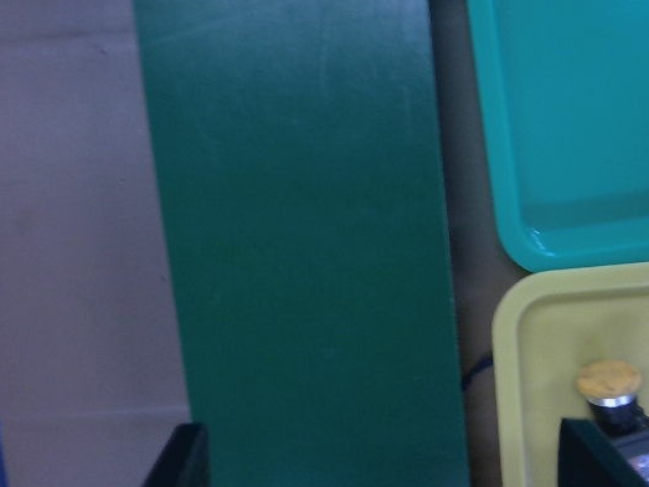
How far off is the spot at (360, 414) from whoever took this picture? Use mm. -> The depth is 314 mm.
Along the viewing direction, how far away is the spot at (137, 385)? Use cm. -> Close to 39.0 cm.
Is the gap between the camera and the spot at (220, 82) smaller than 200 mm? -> no
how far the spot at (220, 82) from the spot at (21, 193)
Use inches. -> Best guess: 6.8 in.
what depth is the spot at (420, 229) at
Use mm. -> Maybe 298 mm.
